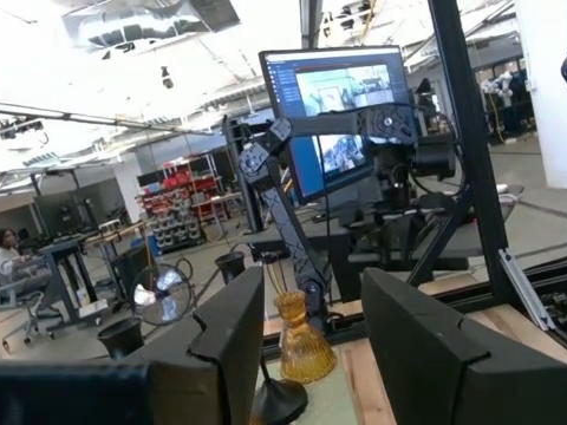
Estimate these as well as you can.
Prompt: how far past the spot at (288, 57) is the spot at (90, 187), depth-wise
Answer in inches. Roughly is fine.
Response: 153

Prompt: Depth ordering question: the spot at (467, 170) in front of the spot at (375, 399) relative to the camera?
Response: No.

Prompt: Estimate, in the real 3D scene, the distance from the spot at (288, 307) to the spot at (90, 187). Answer in inches. Roughly is fine.
Response: 199

Prompt: Which is at a greater distance from the camera, the spot at (288, 307) or the spot at (202, 89)?
Response: spot at (202, 89)

